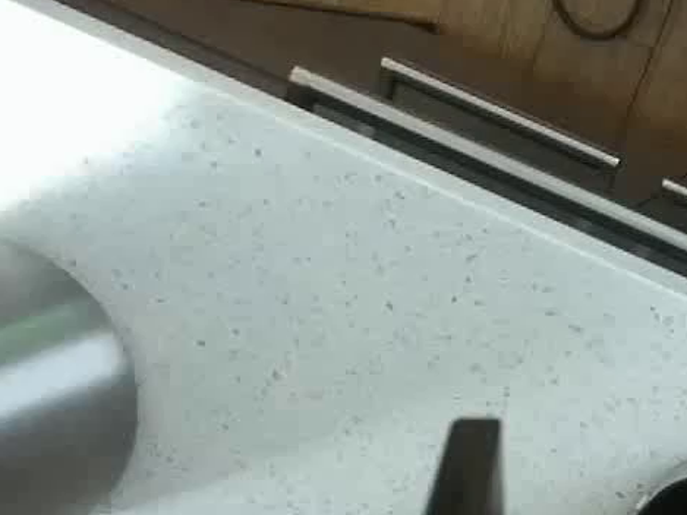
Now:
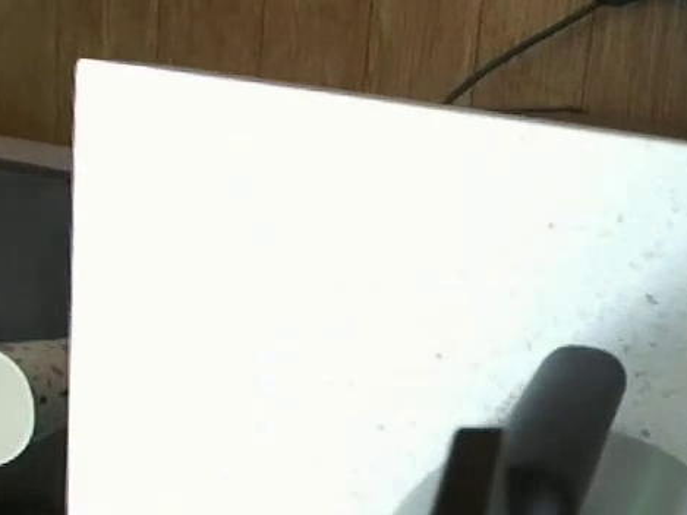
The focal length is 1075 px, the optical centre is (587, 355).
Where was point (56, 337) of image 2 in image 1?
out of view
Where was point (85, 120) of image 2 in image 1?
out of view
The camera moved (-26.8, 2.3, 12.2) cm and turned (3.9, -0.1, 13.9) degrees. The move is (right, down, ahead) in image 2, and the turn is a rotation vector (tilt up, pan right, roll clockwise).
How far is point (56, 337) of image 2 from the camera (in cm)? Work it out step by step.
Match in image 1: out of view, so can't triangulate
Estimated depth ≈ 85.7 cm
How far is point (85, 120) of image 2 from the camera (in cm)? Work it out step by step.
Match in image 1: out of view, so can't triangulate
Estimated depth ≈ 40.6 cm
